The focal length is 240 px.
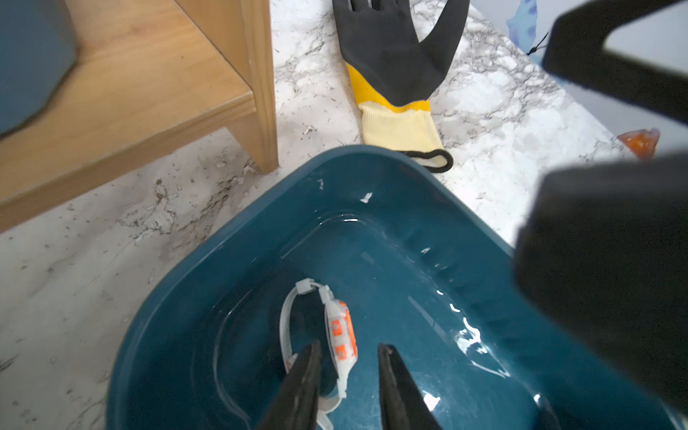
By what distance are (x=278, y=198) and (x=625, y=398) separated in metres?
0.202

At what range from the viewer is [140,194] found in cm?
15.8

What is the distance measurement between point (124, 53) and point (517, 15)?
0.473 meters

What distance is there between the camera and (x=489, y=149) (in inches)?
10.01

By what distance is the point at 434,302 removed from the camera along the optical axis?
0.574 feet

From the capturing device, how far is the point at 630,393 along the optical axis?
12.3 centimetres

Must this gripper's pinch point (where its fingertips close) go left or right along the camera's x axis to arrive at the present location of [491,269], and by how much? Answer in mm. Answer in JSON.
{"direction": "right", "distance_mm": 83}

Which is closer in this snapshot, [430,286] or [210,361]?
[210,361]

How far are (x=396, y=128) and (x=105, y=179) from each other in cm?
19.9

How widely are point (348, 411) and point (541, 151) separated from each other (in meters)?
0.314

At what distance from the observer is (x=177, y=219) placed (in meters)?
0.158

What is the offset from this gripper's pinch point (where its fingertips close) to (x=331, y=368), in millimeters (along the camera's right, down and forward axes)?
(-9, 29, 41)

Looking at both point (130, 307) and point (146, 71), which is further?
point (130, 307)

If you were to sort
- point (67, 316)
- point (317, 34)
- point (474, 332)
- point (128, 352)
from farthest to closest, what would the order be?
point (317, 34) > point (474, 332) > point (67, 316) > point (128, 352)

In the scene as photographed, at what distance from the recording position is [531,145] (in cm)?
27.4

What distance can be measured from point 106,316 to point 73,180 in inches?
3.31

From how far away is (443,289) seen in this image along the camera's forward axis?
0.176 metres

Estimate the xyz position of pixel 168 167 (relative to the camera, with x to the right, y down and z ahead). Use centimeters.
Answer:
(-12.5, -3.4, 16.9)

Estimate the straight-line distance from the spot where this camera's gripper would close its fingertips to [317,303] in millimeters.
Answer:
61

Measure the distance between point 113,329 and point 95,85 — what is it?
11.5 cm

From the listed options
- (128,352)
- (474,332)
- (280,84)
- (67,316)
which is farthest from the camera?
(280,84)

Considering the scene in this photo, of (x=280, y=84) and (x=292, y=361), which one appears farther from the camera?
(x=280, y=84)

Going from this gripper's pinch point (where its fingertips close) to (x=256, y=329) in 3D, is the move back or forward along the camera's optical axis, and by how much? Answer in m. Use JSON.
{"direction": "forward", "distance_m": 0.046}

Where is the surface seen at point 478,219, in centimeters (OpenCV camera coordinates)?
(7.1, 0.0, 13.0)

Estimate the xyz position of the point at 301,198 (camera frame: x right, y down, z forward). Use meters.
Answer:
(-0.024, -0.010, 0.128)

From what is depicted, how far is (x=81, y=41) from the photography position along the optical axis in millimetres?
104

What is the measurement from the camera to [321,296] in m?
0.147
